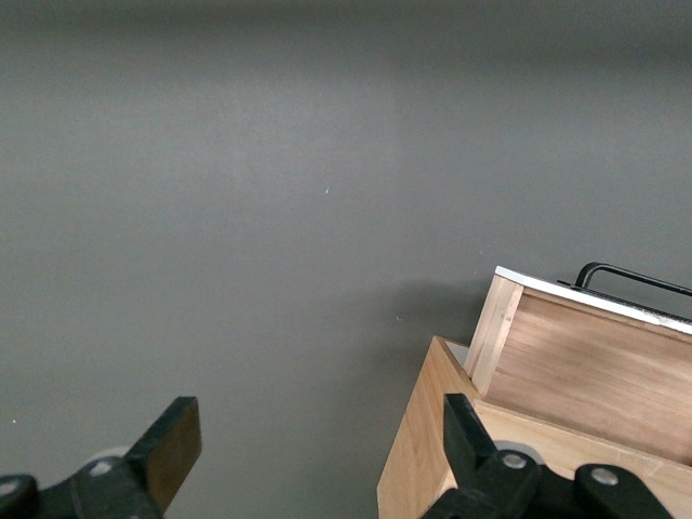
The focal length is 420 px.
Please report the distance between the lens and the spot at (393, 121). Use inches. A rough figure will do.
roughly 22 in
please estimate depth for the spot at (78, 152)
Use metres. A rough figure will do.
roughly 0.56 m
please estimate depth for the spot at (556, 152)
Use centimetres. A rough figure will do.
roughly 55 cm
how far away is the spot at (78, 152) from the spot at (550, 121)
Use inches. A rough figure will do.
roughly 25 in
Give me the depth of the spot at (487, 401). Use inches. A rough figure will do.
roughly 16 in
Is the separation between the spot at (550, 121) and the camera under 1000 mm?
yep
